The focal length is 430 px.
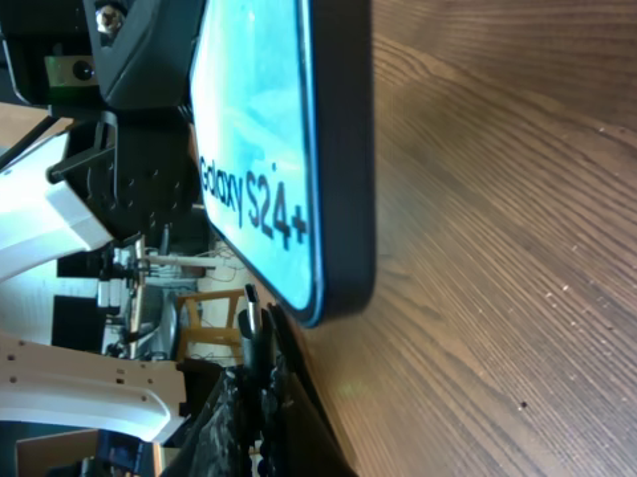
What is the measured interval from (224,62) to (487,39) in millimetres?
304

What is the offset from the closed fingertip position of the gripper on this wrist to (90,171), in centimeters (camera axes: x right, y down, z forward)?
(-10.5, -6.8, 11.3)

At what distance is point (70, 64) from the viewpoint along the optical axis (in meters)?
0.12

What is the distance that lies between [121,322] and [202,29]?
236.6 centimetres

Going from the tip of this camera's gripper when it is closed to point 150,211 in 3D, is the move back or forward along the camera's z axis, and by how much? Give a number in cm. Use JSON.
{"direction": "forward", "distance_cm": 13.3}

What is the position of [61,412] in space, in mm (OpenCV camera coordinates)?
(-214, 146, 336)

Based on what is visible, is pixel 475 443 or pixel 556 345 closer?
pixel 556 345

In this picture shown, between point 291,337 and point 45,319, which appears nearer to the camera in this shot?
point 291,337

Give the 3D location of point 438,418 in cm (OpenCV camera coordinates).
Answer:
(8.8, 13.4, 33.2)

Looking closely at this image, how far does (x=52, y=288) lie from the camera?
2359mm

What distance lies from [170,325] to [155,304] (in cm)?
37.3

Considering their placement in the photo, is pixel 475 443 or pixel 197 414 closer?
pixel 475 443

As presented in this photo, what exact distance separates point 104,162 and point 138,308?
6.992 feet

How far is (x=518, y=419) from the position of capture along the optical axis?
0.906ft

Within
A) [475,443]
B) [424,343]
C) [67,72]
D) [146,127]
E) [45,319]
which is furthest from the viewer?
[45,319]

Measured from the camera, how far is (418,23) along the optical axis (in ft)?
1.26

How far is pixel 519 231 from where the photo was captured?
0.932 ft

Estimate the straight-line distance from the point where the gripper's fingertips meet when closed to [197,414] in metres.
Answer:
0.34

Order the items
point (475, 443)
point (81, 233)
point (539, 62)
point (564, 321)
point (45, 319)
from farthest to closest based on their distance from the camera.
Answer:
point (45, 319)
point (475, 443)
point (539, 62)
point (564, 321)
point (81, 233)

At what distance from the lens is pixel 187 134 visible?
0.679ft

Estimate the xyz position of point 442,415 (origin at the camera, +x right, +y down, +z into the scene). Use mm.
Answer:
(90, 131, 329)

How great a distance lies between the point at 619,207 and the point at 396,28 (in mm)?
265

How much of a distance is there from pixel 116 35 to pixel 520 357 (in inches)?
10.87

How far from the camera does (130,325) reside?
2.12 metres

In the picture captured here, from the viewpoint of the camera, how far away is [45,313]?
2372mm

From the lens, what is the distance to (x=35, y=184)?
0.21 meters

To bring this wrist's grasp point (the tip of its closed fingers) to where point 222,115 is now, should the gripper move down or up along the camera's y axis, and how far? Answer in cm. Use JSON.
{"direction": "up", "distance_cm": 5.6}
